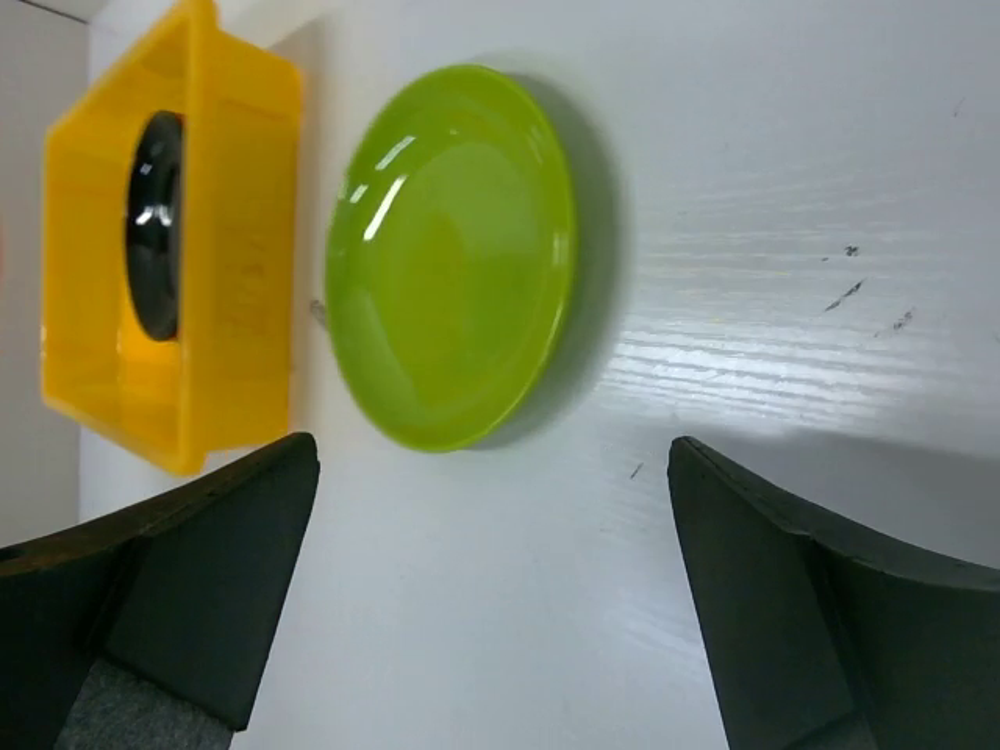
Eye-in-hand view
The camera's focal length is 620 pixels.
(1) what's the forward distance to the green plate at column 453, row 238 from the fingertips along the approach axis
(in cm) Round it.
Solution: Roughly 12cm.
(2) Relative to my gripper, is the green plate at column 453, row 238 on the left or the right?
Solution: Left.
